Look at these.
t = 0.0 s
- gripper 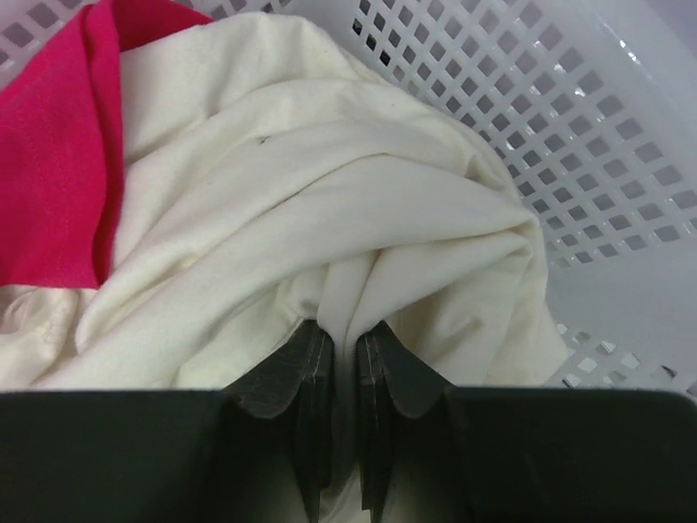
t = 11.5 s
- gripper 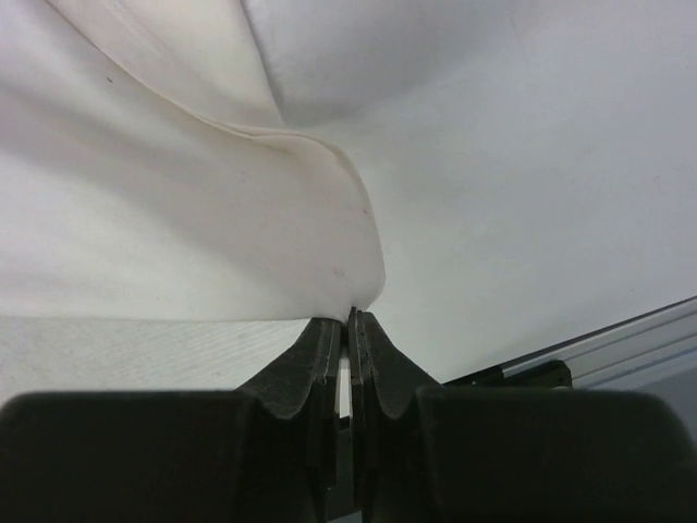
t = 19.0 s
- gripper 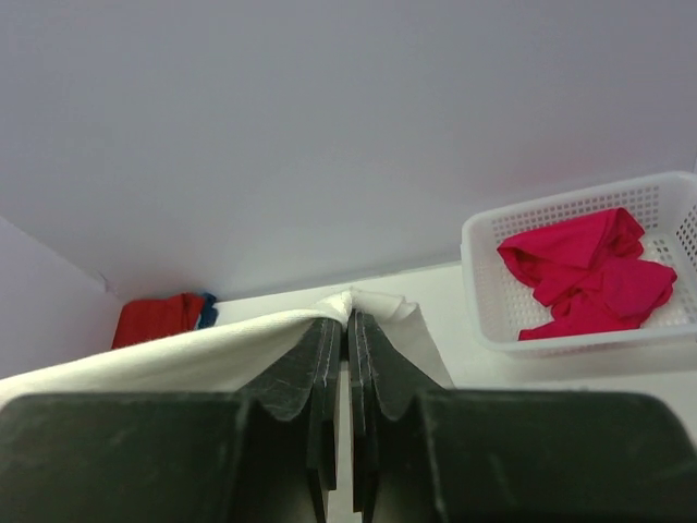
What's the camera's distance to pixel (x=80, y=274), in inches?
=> 38.7
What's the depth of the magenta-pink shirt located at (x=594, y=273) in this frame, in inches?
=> 24.9
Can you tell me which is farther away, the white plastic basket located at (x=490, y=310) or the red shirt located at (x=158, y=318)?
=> red shirt
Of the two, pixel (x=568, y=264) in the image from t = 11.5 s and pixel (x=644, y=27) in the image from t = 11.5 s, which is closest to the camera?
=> pixel (x=644, y=27) in the image from t = 11.5 s
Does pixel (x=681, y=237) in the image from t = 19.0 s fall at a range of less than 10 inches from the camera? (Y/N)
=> N
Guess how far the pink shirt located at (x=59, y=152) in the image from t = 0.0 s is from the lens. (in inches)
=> 5.7
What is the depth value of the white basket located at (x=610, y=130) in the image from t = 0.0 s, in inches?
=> 5.9
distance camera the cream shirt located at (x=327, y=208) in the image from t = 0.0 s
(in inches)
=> 5.4
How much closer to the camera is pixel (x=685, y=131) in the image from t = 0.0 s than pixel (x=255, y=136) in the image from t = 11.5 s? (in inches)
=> 3.4
